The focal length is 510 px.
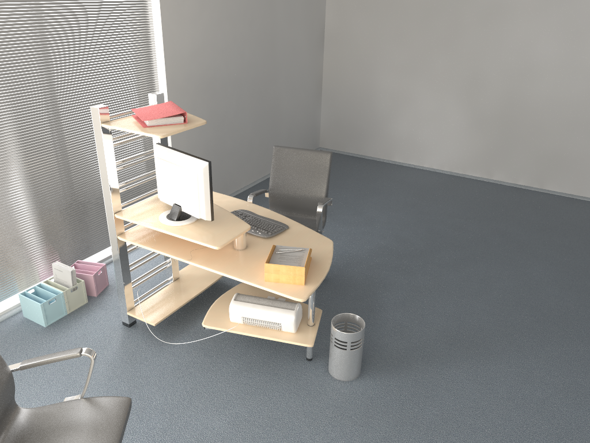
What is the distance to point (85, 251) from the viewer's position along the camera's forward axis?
4309mm

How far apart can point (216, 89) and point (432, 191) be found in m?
2.82

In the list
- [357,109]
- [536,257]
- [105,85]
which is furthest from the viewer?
[357,109]

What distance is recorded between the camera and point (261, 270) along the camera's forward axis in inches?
117

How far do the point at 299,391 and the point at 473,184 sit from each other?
4.23m

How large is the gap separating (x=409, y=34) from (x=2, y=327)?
5420 mm

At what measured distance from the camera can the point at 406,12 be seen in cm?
630

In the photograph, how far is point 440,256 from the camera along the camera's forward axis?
4.69 m

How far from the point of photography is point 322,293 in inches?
161

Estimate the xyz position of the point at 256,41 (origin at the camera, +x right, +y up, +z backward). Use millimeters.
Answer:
(-427, 1976, -5608)

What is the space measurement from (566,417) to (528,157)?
396 cm

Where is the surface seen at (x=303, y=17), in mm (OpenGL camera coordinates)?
(104, 2532, -6353)

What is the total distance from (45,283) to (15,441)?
1841 mm

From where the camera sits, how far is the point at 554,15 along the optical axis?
218 inches

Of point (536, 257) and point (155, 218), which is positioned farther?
point (536, 257)

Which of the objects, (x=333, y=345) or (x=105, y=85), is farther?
(x=105, y=85)

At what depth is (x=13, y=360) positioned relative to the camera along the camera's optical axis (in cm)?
330

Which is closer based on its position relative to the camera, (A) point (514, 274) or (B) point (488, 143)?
(A) point (514, 274)

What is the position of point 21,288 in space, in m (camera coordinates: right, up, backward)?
(-2.06, -0.50, -3.86)

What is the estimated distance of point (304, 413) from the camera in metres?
2.95

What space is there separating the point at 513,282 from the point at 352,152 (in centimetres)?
356

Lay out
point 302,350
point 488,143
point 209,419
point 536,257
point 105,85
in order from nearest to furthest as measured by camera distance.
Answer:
point 209,419, point 302,350, point 105,85, point 536,257, point 488,143

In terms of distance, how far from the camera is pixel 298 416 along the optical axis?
2934 millimetres
